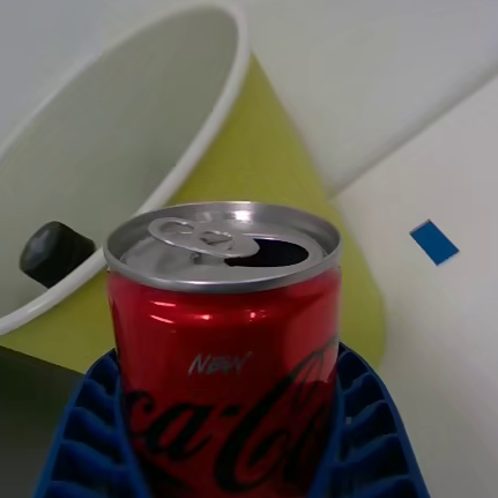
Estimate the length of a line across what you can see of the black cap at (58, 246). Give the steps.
Real size ≈ 3.0 cm
Endpoints: (30, 275), (74, 231)
Size in pixels = sqrt((74 - 30)^2 + (275 - 231)^2) = 62 px
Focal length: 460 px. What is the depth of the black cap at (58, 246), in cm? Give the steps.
Depth = focal length * real size / size in pixels = 460 * 3.0 / 62 = 22.3 cm
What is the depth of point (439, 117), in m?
0.41
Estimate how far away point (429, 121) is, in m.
0.41
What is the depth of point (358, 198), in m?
0.41
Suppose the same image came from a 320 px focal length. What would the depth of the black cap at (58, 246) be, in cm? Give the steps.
Depth = focal length * real size / size in pixels = 320 * 3.0 / 62 = 15.5 cm
